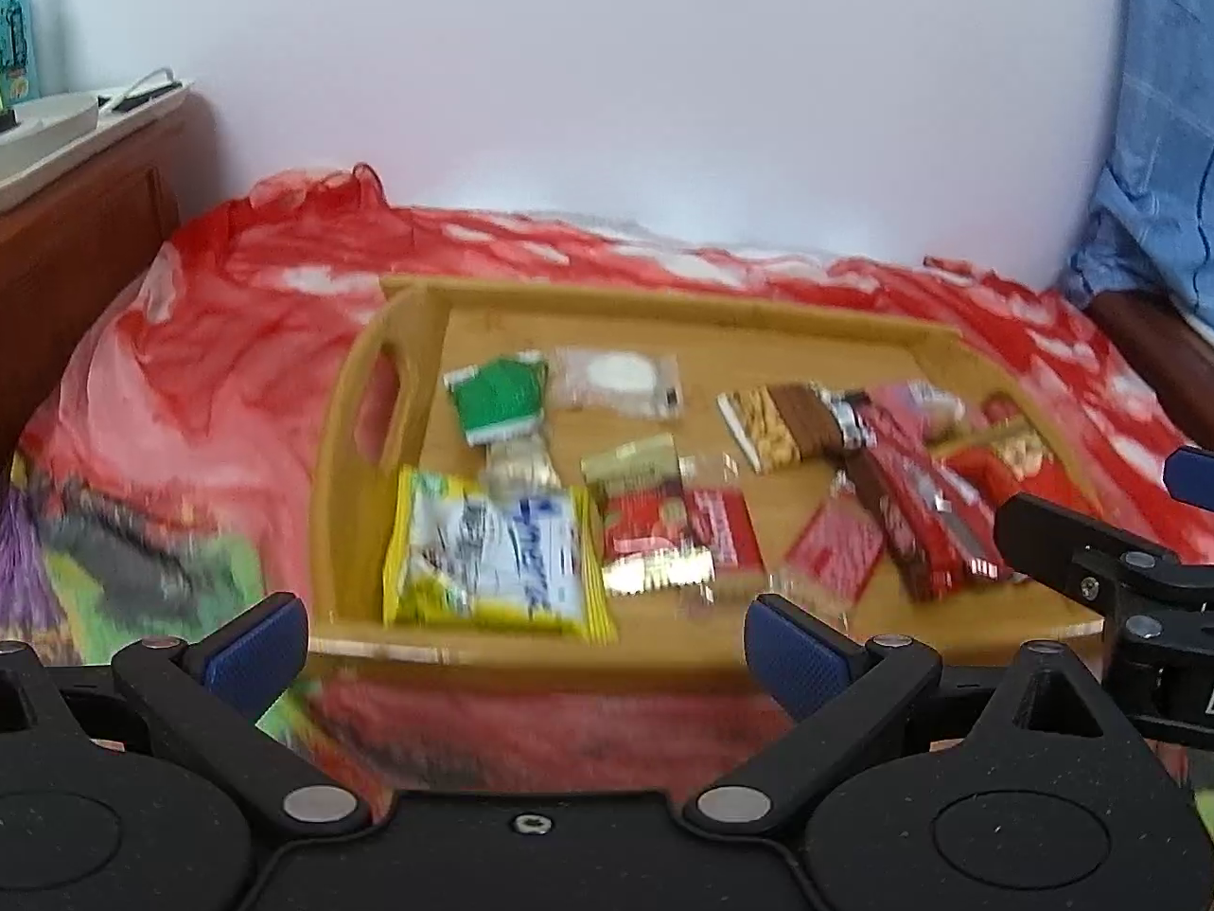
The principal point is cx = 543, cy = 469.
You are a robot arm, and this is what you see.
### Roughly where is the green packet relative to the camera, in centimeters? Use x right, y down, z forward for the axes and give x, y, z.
(-1.5, -1.3, 30.2)

